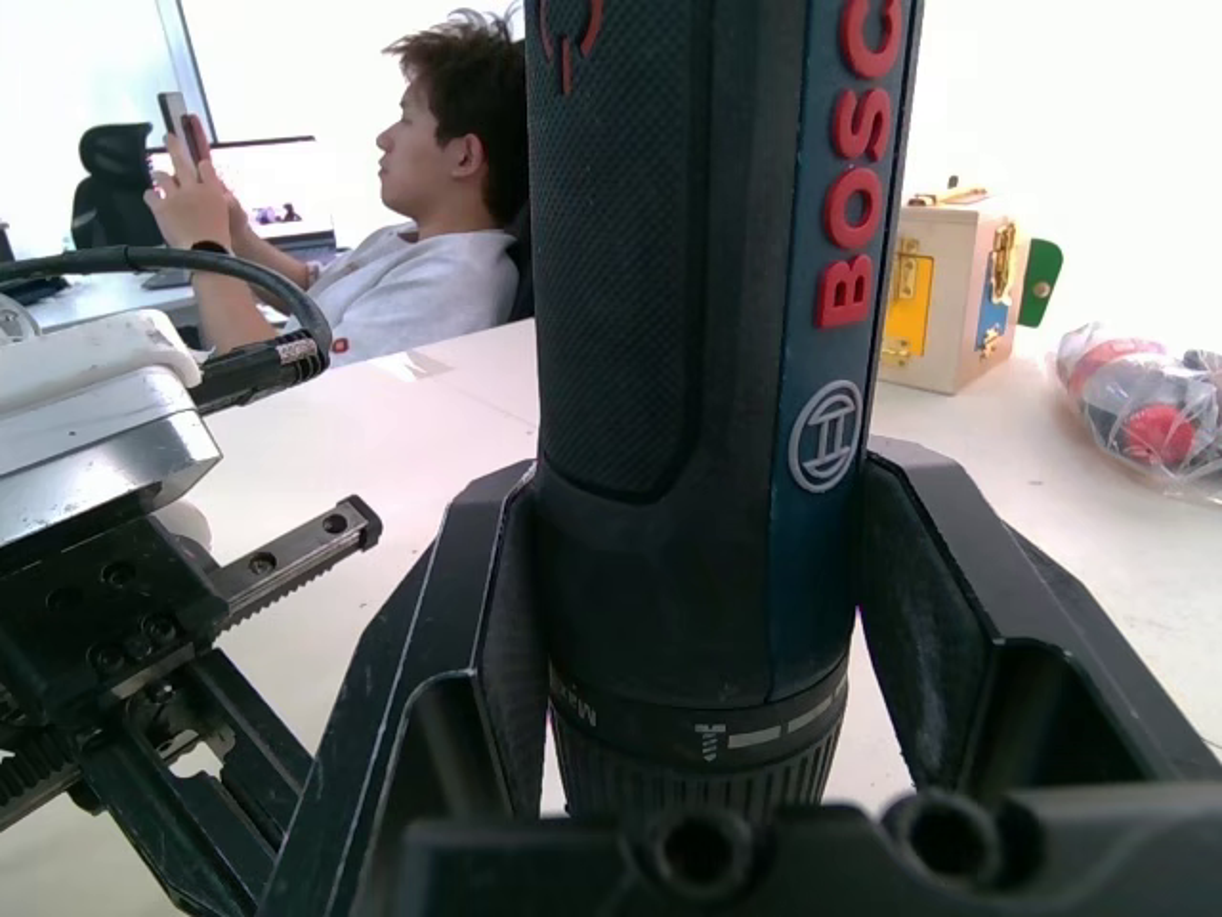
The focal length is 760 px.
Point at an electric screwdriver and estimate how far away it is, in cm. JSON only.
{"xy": [718, 138], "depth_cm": 6.2}
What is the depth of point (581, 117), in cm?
6.7
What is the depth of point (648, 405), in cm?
7.2
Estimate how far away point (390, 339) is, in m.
0.879
